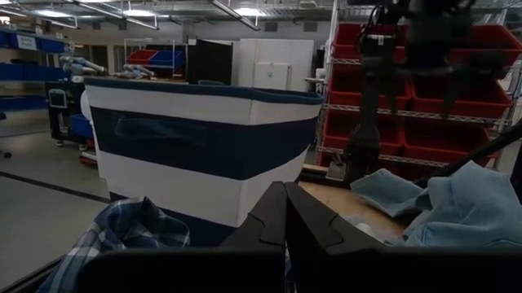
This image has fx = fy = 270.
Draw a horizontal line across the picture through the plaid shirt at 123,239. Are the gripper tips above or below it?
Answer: Above.
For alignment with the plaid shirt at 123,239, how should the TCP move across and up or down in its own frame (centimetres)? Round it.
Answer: Left 11 cm; down 7 cm.
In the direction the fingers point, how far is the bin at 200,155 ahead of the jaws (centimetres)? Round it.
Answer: 18 cm.
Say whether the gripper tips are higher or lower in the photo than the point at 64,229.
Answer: Higher.
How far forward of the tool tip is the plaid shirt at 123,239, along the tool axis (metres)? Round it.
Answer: 0.05 m.
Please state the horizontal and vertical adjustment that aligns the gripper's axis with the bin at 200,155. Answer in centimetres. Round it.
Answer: Left 8 cm; down 5 cm.
